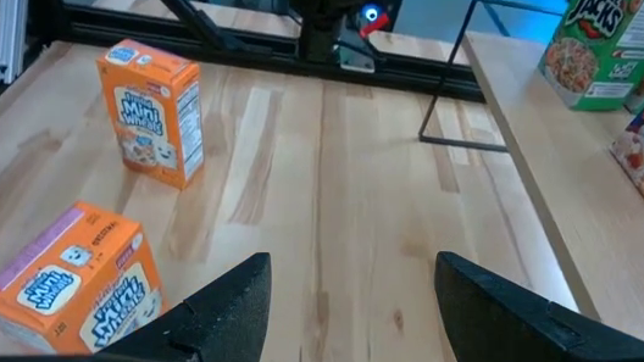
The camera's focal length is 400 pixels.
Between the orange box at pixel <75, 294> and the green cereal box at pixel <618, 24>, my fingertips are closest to the orange box.
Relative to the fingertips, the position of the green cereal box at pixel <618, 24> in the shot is higher.
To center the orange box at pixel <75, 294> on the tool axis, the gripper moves 13.4 cm left and 5.2 cm down.
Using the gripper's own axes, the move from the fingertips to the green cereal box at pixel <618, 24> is 20.8 cm right, 8.1 cm up and 22.8 cm forward.
